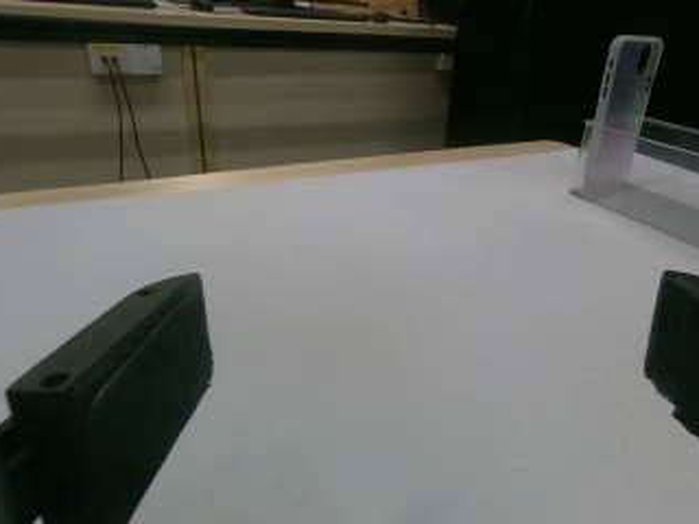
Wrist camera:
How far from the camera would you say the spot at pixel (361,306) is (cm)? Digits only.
28.4
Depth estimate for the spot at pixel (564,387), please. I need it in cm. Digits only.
23.1
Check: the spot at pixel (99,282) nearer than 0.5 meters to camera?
Yes
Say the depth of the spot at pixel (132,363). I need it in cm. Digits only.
7.0
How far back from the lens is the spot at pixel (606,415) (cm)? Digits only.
21.6
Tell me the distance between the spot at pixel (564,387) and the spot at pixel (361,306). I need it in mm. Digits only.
120
